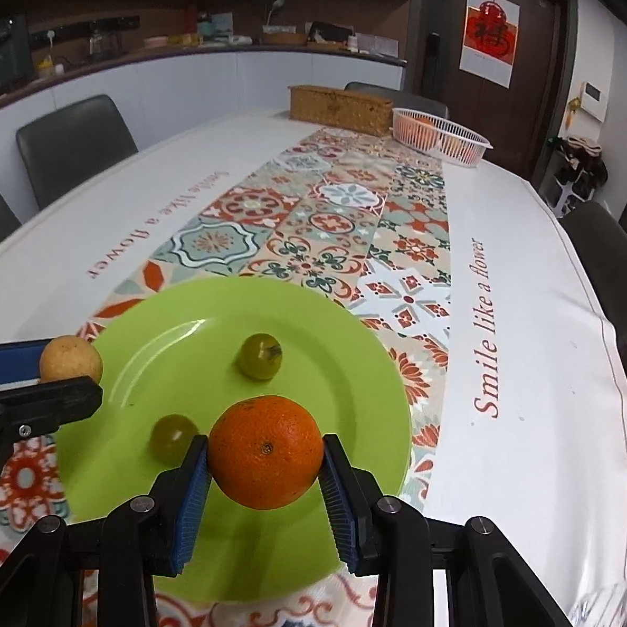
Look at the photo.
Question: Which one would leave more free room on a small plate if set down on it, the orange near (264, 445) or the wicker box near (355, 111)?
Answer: the orange

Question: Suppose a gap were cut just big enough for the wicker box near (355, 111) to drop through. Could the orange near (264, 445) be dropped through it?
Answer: yes

